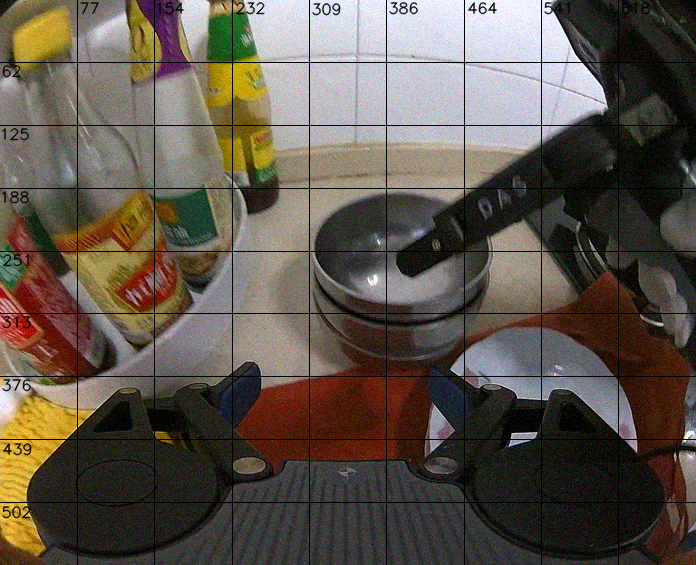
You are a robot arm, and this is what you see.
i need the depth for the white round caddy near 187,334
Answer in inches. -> 8 in
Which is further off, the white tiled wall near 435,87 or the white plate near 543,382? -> the white tiled wall
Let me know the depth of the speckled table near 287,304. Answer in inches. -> 11 in
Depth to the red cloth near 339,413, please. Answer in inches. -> 9 in
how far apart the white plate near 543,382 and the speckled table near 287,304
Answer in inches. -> 9 in
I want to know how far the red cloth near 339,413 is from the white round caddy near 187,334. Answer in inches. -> 5 in
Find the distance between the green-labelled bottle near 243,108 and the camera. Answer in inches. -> 11 in
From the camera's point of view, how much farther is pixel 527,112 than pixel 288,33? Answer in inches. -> 5 in
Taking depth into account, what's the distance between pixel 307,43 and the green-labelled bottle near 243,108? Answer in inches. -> 5 in
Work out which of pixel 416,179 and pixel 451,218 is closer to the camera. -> pixel 451,218
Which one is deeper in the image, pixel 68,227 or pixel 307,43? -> pixel 307,43
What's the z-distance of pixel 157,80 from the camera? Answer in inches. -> 5 in
